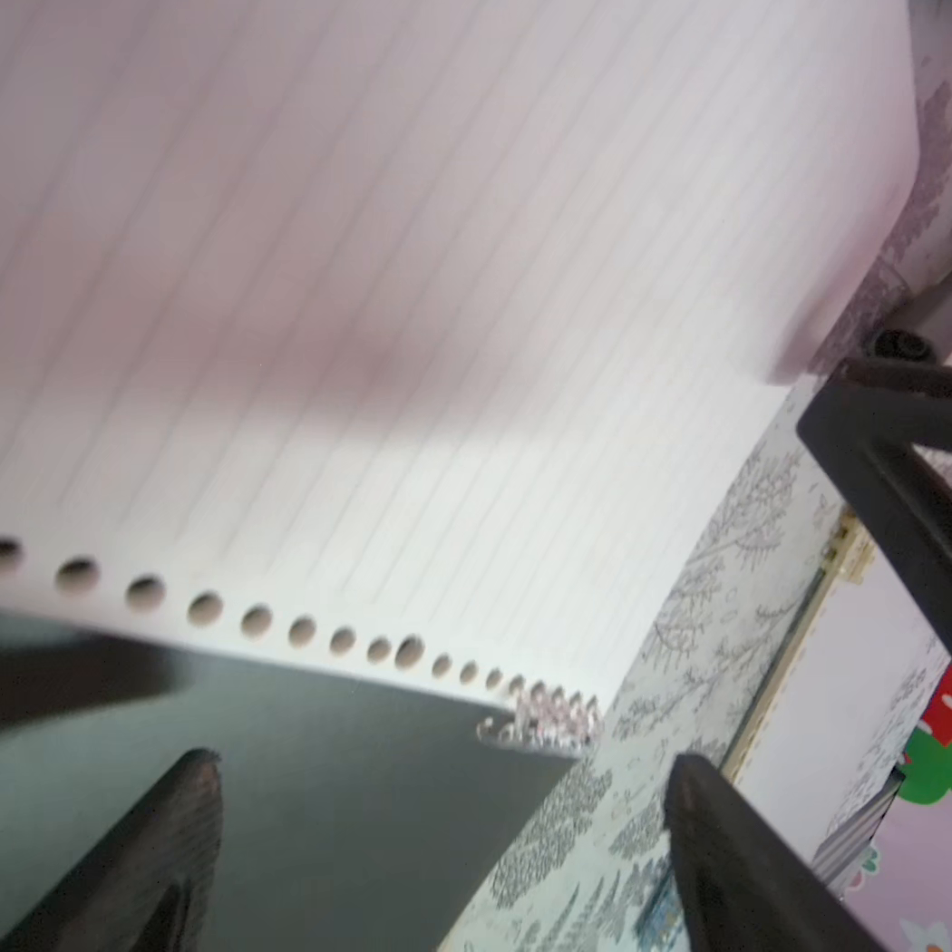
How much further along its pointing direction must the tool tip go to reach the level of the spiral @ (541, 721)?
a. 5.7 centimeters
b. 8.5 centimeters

a

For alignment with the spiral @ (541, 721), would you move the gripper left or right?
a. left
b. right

b

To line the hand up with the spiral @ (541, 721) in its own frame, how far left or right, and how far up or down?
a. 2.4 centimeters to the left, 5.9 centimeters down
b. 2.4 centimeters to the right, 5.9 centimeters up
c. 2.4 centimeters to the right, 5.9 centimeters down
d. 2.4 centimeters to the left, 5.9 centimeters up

c

